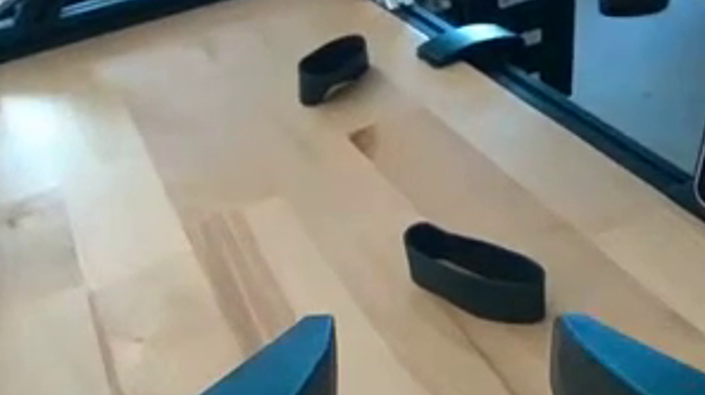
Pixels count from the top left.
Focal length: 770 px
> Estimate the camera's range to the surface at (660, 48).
221.2cm.
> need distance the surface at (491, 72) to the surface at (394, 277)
17.8cm.
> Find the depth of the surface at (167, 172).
39.6cm.
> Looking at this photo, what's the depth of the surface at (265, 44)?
51.3cm.
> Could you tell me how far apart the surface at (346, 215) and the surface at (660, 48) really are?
211.9cm.
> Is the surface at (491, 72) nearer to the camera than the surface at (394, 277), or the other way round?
The surface at (394, 277).
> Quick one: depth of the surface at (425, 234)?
29.1cm.
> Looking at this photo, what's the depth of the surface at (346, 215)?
34.1cm.
